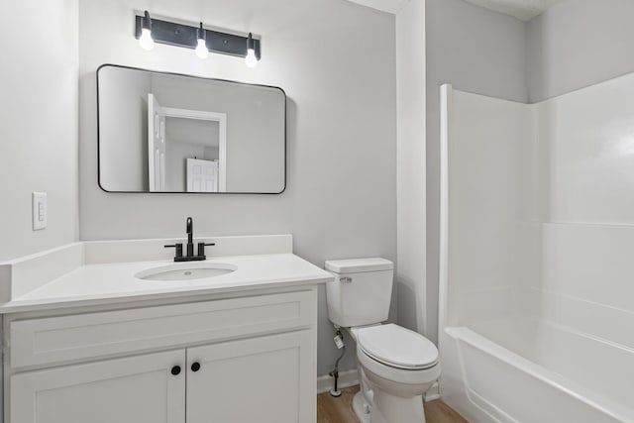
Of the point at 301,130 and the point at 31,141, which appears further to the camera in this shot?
the point at 301,130

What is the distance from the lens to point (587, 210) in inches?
71.8

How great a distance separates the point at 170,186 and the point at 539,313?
7.64 feet

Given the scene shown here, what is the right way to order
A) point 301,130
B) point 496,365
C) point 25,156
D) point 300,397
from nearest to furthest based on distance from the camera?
point 25,156 → point 300,397 → point 496,365 → point 301,130

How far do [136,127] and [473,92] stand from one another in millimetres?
1942

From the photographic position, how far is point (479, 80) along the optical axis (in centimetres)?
203

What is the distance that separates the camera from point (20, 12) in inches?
39.6

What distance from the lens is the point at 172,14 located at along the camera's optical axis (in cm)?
161

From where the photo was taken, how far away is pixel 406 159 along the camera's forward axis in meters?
2.02

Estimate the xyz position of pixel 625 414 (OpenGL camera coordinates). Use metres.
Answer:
(1.06, -0.70, -1.09)

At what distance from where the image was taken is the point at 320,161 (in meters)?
1.91

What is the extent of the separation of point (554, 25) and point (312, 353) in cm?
245

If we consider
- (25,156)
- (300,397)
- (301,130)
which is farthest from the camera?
(301,130)

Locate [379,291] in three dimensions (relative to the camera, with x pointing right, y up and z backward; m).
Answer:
(0.36, -0.46, -1.84)

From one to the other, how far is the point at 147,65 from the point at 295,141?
0.83 meters

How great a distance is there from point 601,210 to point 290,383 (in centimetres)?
188

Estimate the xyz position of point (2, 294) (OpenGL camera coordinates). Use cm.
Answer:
(-88, -23, -89)

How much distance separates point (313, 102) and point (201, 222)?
3.08 ft

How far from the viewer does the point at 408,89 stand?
1.99 meters

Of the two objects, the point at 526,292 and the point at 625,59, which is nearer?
the point at 625,59

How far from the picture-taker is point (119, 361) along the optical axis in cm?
101

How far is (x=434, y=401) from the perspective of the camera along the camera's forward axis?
6.04ft

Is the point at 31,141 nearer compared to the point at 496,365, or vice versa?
the point at 31,141
